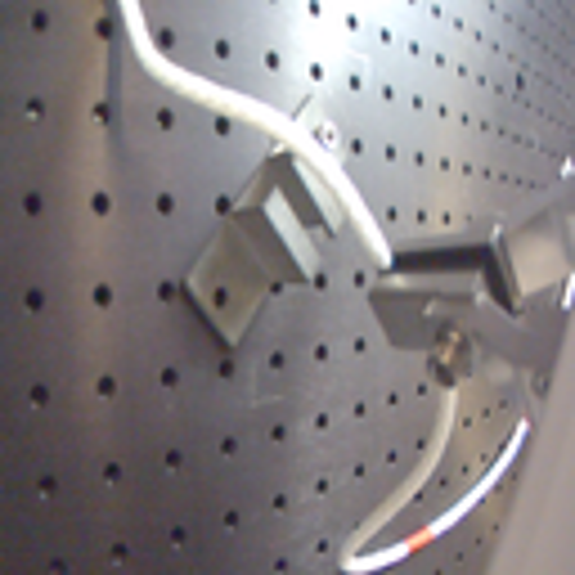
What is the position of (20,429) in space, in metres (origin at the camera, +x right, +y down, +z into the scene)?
(-0.092, 0.035, 0.141)

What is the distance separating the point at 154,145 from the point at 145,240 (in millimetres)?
27

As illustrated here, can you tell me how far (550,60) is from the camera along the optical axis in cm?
37.7

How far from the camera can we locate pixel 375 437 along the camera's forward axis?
0.791ft

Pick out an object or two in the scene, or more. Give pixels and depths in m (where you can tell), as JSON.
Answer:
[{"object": "grey angled bracket fixture", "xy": [258, 253], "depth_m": 0.188}, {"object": "white cord", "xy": [249, 114]}, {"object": "red band", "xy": [415, 545]}]

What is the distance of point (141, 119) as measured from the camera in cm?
16.4

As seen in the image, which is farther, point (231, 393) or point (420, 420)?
point (420, 420)

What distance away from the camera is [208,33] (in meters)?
0.179

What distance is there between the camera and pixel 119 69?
0.518ft

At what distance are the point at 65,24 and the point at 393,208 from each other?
173 mm

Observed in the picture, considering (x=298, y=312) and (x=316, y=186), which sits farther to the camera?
(x=298, y=312)

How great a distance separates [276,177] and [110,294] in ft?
0.240

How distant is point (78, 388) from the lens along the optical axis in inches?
6.02

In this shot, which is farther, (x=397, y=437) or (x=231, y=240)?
(x=397, y=437)

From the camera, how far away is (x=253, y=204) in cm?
18.1

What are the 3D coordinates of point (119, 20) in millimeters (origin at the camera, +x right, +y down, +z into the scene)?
(-64, -76, 157)

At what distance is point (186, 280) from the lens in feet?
0.566

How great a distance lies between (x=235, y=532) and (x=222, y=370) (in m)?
0.053
